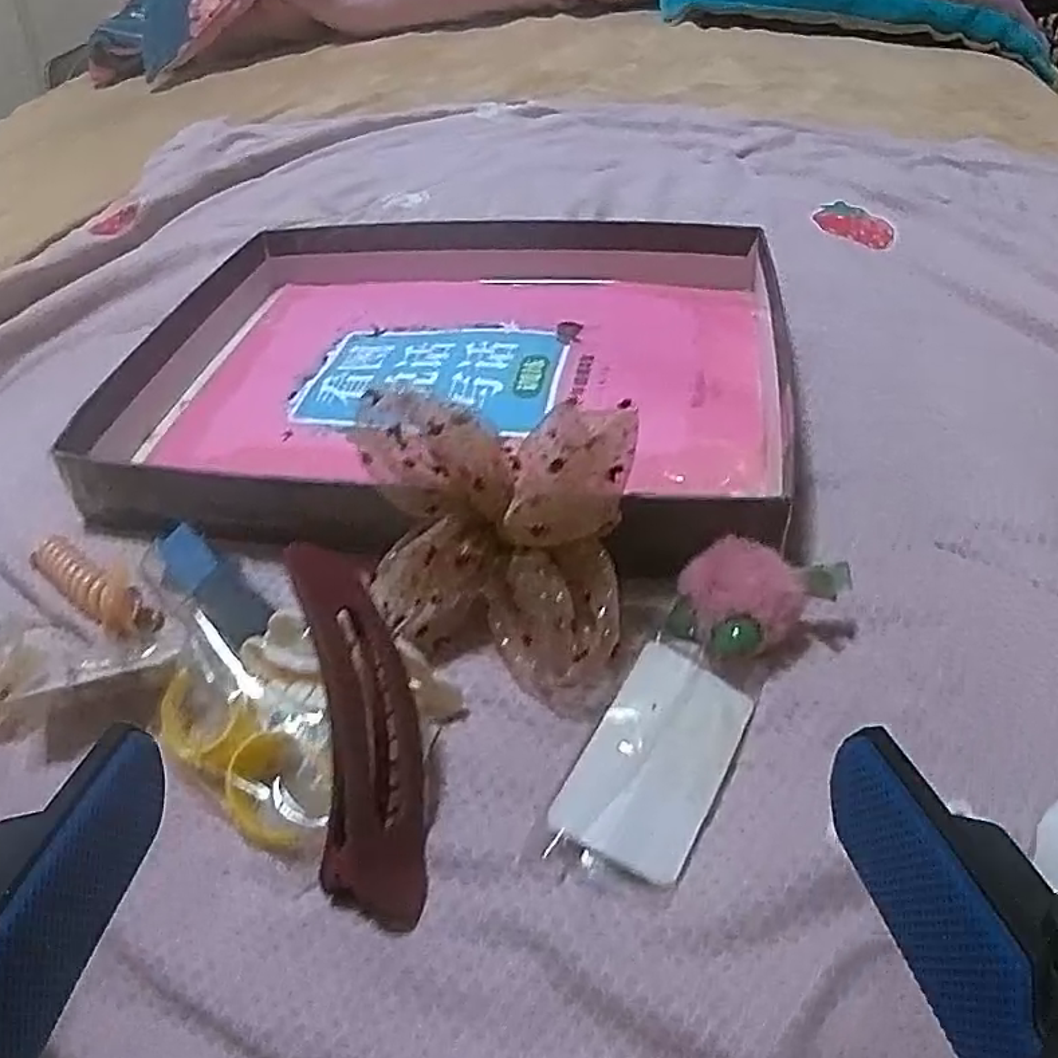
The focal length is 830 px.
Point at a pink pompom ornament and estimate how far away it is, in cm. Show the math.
Pixel: (740, 597)
Opposite edges: (742, 659), (771, 548)
Size in the image = √((771 - 742)² + (659 - 548)²) = 115 px
True size ≈ 3.6 cm
Depth = focal length · true size / size in the image = 830 · 3.6 / 115 = 26.0 cm
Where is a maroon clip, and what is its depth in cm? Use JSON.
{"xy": [374, 828], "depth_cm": 20.9}
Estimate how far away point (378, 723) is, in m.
0.220
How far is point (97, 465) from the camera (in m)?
0.318
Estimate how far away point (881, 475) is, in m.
0.312
